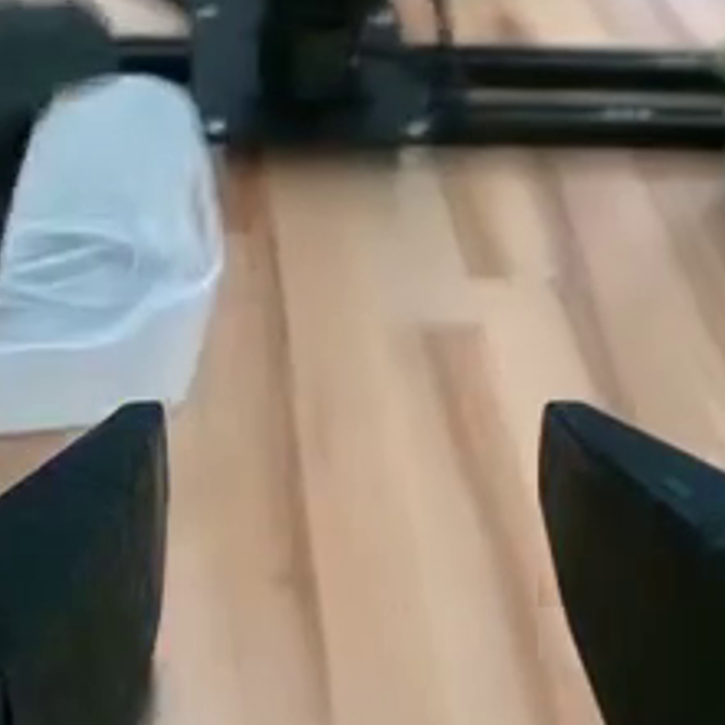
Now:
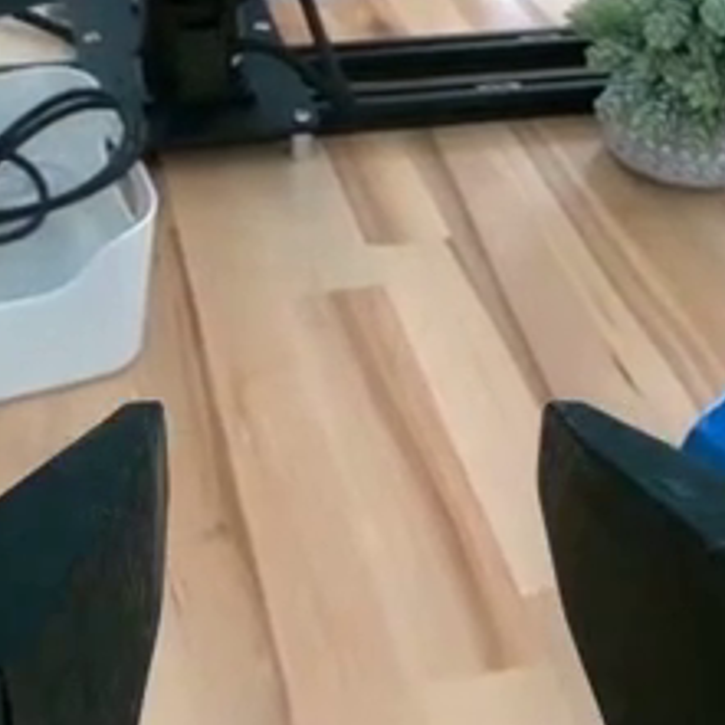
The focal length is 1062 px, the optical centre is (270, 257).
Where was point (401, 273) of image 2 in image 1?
[501, 313]
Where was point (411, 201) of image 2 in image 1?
[519, 230]
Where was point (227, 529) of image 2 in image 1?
[293, 579]
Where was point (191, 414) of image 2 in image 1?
[268, 453]
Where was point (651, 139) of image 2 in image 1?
out of view
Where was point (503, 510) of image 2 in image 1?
hidden
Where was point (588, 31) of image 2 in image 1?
out of view
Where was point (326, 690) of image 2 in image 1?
out of view
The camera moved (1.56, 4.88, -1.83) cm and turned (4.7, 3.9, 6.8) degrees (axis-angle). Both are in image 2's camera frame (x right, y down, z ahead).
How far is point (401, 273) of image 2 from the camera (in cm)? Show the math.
In image 1: (501, 313)
Lens distortion: small
Without the rotation = (501, 313) rotated by (-4.7, -3.9, -6.8) degrees = (438, 376)
Parallax in y = 376 - 273 = 103 px
Pixels from centre = 376 - 257 = 119 px
Depth = (focal length * move down - pixels from centre * move ahead) / parallax = (1062 * 4.88 - 119 * (-1.83)) / 103 = (5182.56 - (-217.77)) / 103 = 5400.33 / 103 = 52.4 cm
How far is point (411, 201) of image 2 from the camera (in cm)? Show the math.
In image 1: (519, 230)
Lens distortion: small
Without the rotation = (519, 230) rotated by (-4.7, -3.9, -6.8) degrees = (444, 292)
Parallax in y = 292 - 201 = 91 px
Pixels from centre = 292 - 257 = 35 px
Depth = (focal length * move down - pixels from centre * move ahead) / parallax = (1062 * 4.88 - 35 * (-1.83)) / 91 = (5182.56 - (-64.05)) / 91 = 5246.61 / 91 = 57.7 cm
